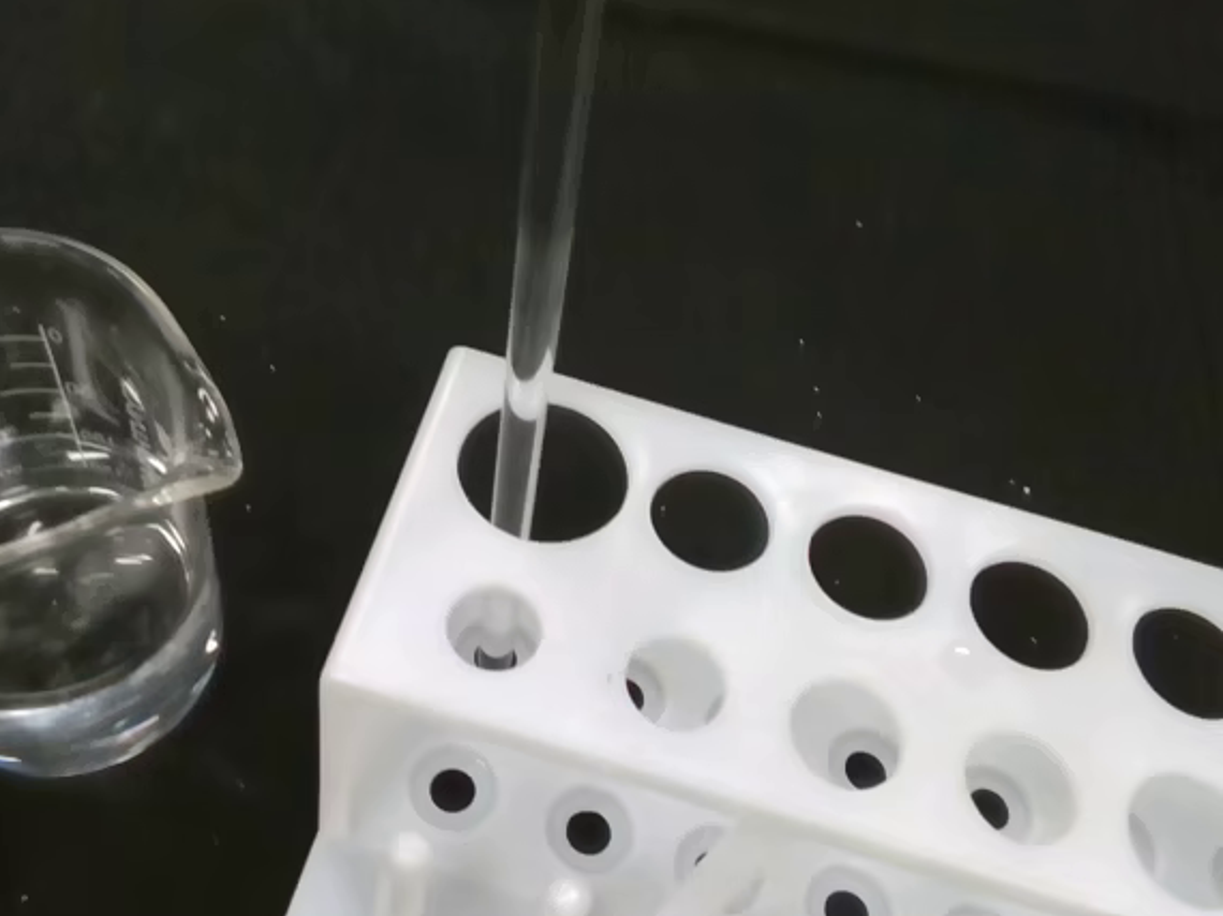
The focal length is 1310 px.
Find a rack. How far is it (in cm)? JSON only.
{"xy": [794, 683], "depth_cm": 21.2}
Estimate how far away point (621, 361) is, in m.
0.355
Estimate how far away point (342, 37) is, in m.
0.407
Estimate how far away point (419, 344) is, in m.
0.349
